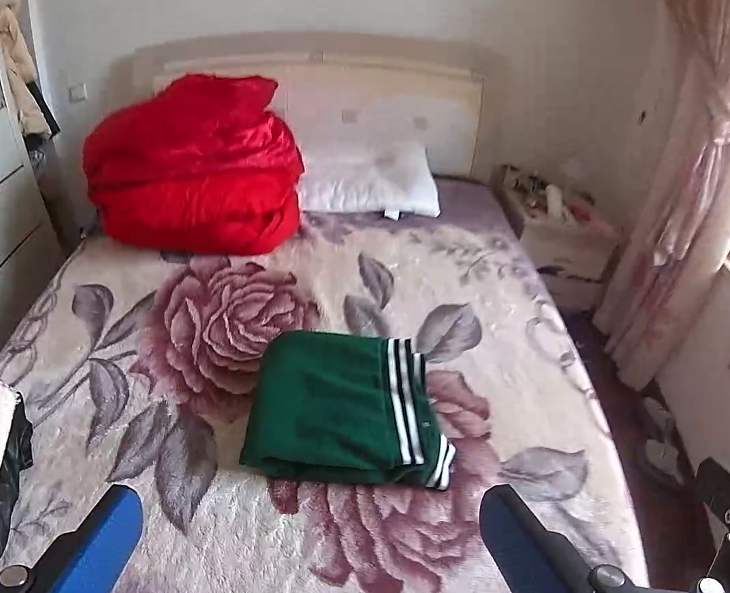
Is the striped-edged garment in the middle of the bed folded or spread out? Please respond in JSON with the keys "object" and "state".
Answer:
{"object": "garment", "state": "folded"}
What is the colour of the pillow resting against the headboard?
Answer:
The pillow is white.
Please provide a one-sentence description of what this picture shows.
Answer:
The picture shows a bedroom in which a bed with a floral cover holds a folded green garment with striped edging, a bundle of red bedding and a pillow, with a bedside cabinet and pink curtains to the right.
Check whether the red quilt at 194,166 lies at a greater depth than the nightstand at 562,231.
Answer:
No
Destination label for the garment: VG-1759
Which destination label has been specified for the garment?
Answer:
The destination label specified for the garment is VG-1759.
which one closer to camera, the white pillow at 368,180 or the point at 173,247? Answer in a sentence.
Answer:
The point at 173,247 is closer.
The flowered bed cover at 279,591 closer than 100cm to the lens?
Answer:
Yes
What is the true 3D distance from the white pillow at 368,180 to the nightstand at 562,231? Roughly is fine. Answer in a sentence.
Answer:
It comes to 79cm.
